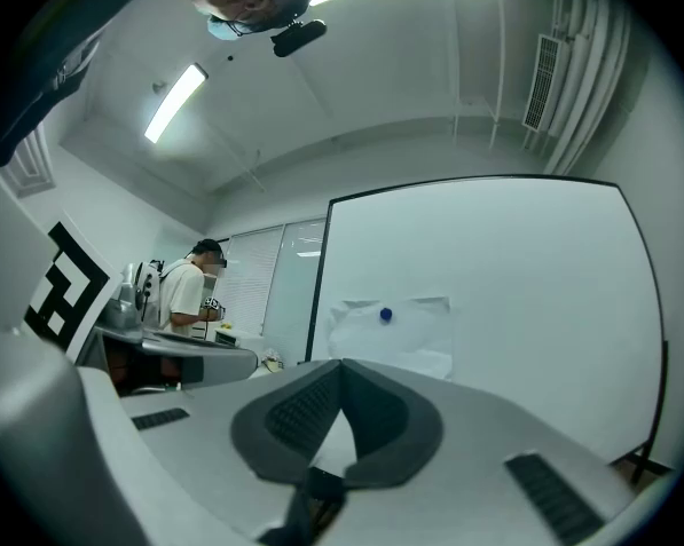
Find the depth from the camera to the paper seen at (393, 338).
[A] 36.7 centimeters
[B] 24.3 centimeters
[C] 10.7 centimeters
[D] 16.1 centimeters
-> A
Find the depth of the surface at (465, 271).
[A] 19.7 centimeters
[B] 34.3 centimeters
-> B
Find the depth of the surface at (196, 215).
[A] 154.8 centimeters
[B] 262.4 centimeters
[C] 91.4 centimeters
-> B
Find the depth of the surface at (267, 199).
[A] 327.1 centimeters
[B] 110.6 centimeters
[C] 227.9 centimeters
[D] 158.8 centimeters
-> C
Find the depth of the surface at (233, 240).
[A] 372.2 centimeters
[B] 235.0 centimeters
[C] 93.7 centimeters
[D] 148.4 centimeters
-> B
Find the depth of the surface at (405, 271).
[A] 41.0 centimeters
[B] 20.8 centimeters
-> A
